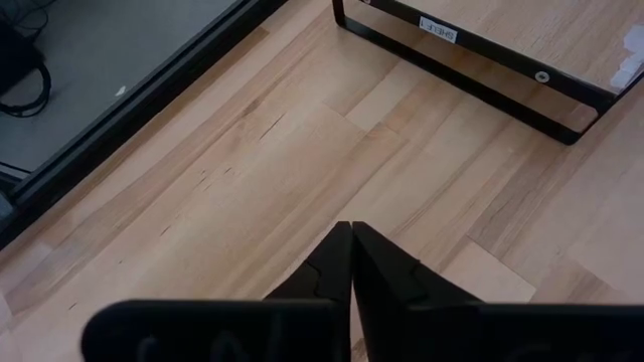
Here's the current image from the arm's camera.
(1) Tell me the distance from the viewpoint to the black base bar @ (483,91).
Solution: Depth: 233 mm.
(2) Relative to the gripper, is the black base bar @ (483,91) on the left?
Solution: No
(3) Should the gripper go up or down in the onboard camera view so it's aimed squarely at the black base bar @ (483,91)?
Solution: Move the hand up.
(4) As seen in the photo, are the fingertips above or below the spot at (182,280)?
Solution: In the photo, the fingertips are above the spot at (182,280).
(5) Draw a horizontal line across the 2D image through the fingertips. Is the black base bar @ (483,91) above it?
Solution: Yes.
